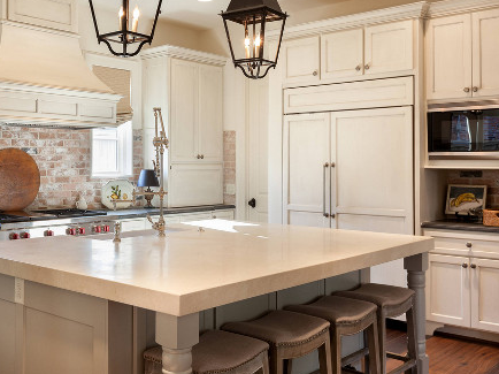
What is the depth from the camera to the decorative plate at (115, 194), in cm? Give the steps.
Edges: (100, 194), (134, 194)
Real size across the view ≈ 33.6 cm
Size in pixels = 134 - 100 = 34 px
Focal length ≈ 590 px
Distance = focal length × real size / size in pixels = 590 × 33.6 / 34 = 583.1 cm
